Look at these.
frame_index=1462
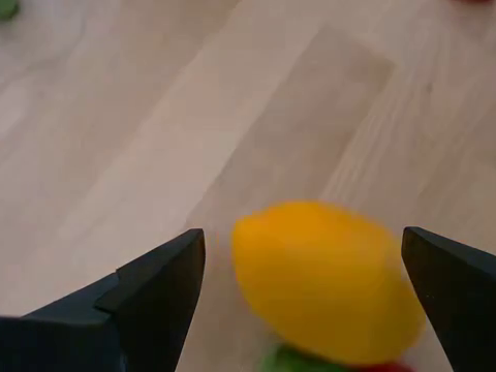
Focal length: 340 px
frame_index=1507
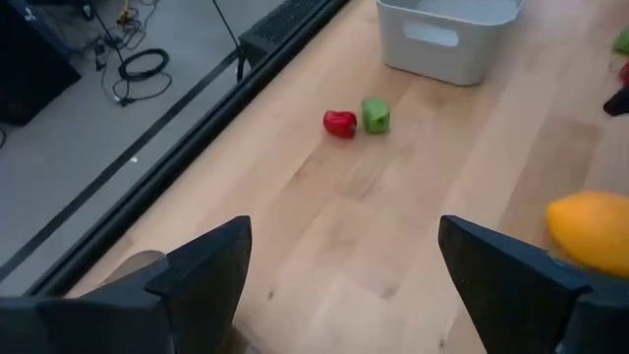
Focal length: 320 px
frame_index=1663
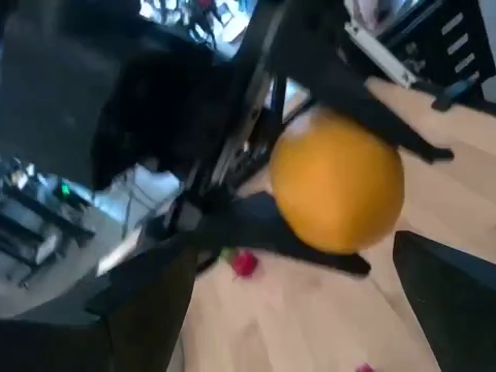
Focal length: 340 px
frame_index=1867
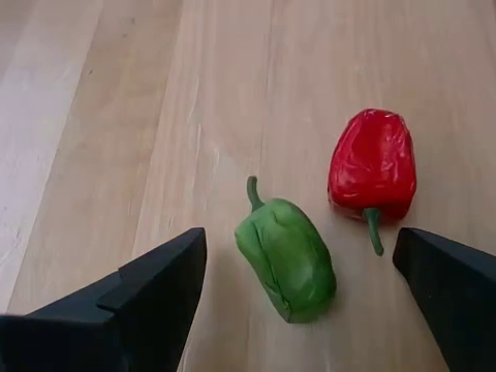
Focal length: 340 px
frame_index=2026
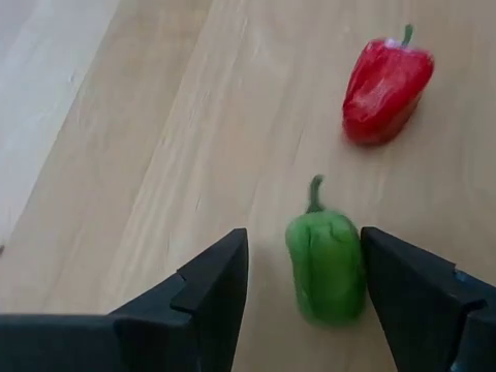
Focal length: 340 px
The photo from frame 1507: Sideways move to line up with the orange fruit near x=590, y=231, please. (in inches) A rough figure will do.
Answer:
right by 7 inches
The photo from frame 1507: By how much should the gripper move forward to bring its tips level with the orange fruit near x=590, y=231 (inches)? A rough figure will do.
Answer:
about 4 inches
